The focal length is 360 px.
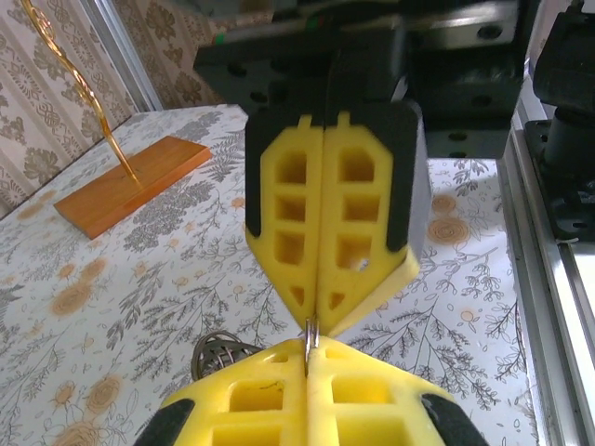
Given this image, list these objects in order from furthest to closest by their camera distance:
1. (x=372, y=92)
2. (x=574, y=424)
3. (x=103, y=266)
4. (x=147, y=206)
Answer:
(x=147, y=206) > (x=103, y=266) > (x=574, y=424) > (x=372, y=92)

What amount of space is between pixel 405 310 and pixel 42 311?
1.230 ft

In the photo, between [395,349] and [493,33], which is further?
[395,349]

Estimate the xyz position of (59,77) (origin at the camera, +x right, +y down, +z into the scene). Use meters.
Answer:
(-0.445, -0.270, 0.662)

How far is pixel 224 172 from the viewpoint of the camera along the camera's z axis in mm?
525

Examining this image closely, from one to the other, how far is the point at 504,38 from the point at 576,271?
0.269 meters

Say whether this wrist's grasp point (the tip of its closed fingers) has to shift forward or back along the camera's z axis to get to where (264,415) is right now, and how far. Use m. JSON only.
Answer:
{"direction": "back", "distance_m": 0.034}

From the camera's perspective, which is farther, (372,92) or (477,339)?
(477,339)

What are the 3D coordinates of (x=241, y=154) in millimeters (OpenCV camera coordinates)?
(-91, -105, 553)

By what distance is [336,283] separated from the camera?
10.2 cm

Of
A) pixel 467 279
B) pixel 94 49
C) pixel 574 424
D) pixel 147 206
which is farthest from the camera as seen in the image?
pixel 94 49

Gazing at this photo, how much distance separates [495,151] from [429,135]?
2.6 cm

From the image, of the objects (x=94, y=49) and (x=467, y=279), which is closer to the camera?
(x=467, y=279)

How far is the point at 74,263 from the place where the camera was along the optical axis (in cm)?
43.7

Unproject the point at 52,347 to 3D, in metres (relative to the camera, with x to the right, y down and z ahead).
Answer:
(-0.238, 0.119, 0.344)

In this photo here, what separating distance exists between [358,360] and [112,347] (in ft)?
1.064

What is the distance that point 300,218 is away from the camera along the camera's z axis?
115 mm

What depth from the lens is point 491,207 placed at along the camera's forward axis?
35.8cm

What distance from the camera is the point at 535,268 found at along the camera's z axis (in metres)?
0.302

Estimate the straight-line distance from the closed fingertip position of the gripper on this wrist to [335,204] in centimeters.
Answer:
4.1

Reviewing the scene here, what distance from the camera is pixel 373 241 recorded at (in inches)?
3.80

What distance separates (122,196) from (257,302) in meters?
0.291

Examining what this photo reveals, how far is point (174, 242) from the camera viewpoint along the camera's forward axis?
0.426 m

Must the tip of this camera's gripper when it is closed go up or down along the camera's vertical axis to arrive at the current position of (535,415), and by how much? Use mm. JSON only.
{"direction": "down", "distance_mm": 84}

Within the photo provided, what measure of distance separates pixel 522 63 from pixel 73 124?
784 millimetres

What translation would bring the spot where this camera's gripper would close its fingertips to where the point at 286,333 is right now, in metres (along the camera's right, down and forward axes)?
(-0.013, 0.057, 0.208)

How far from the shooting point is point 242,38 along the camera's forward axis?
0.384ft
